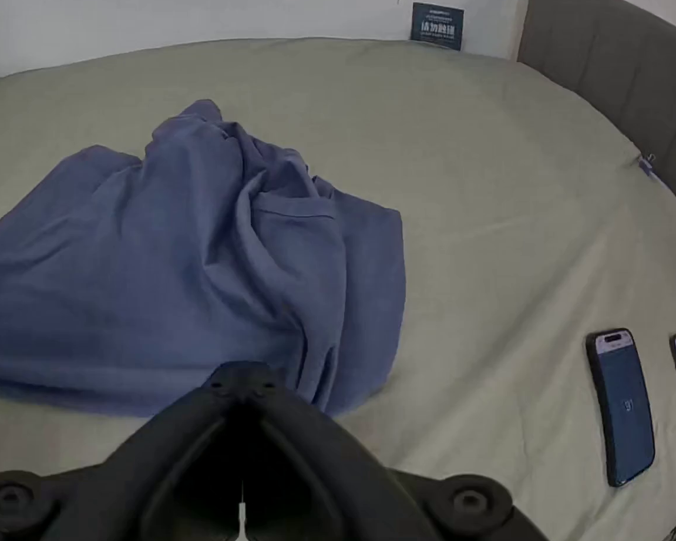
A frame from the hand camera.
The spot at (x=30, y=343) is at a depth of 17.7 centimeters.
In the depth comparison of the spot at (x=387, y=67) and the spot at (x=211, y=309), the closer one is the spot at (x=211, y=309).
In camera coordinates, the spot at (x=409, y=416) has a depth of 22.2 centimeters.
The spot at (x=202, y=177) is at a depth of 27.7 centimeters.
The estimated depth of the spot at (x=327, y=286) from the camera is 22.6 centimeters.
